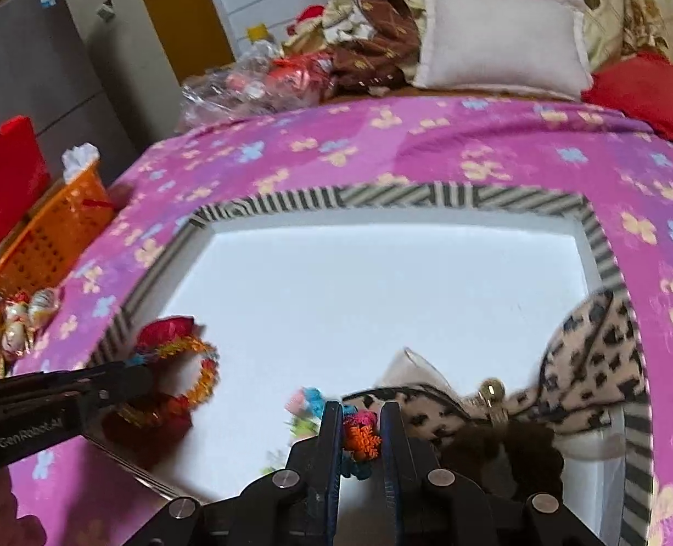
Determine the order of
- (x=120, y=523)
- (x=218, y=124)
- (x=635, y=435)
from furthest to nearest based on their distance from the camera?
(x=218, y=124), (x=120, y=523), (x=635, y=435)

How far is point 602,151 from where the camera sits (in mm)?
291

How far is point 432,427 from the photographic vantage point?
0.403 feet

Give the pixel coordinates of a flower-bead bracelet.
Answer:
(363, 439)

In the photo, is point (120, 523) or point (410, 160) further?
point (410, 160)

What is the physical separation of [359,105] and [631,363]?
573 millimetres

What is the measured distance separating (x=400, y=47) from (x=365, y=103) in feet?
0.91

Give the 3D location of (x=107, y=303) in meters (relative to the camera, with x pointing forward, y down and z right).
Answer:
(0.320, 0.024, -0.260)

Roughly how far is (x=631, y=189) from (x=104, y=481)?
0.51 meters

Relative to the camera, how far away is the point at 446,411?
123 mm

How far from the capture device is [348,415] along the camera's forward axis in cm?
10.9

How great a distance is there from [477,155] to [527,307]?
209mm

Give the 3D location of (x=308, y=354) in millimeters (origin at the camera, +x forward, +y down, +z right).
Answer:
(191, 47, -16)

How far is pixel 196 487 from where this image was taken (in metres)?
0.15

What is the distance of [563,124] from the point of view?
0.32 meters

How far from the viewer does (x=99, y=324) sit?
0.30 meters

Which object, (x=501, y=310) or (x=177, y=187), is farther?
(x=177, y=187)

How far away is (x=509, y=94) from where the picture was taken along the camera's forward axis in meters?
0.58
